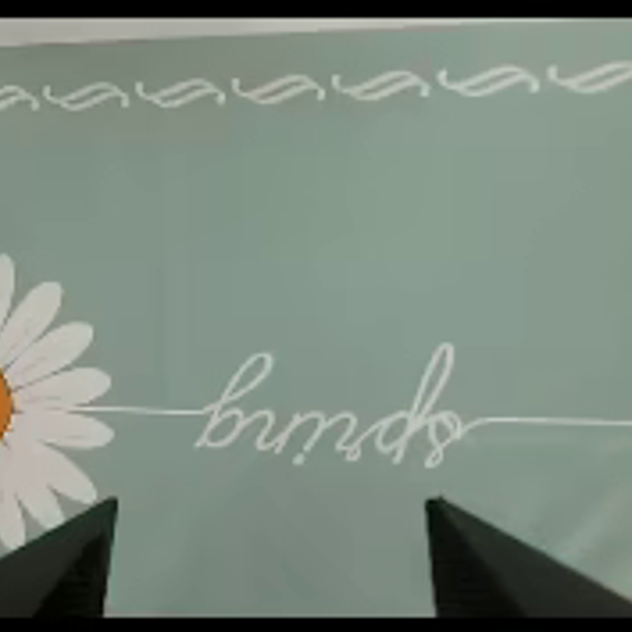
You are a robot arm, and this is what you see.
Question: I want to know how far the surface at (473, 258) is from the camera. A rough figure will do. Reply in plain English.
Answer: Around 29 cm.

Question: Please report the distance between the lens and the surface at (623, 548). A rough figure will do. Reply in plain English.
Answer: Maybe 29 cm.

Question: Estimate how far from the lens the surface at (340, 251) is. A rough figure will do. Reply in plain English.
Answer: About 30 cm from the camera.

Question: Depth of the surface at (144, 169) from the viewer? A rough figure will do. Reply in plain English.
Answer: Approximately 31 cm.

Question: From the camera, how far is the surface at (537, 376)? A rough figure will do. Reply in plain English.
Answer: It's 29 cm away.

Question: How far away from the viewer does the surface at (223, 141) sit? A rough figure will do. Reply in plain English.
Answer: The surface at (223, 141) sits about 30 cm away.

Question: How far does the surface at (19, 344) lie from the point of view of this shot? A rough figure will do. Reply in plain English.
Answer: I'd say 32 cm.

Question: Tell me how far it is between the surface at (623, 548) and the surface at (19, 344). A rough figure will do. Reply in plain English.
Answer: 24 cm

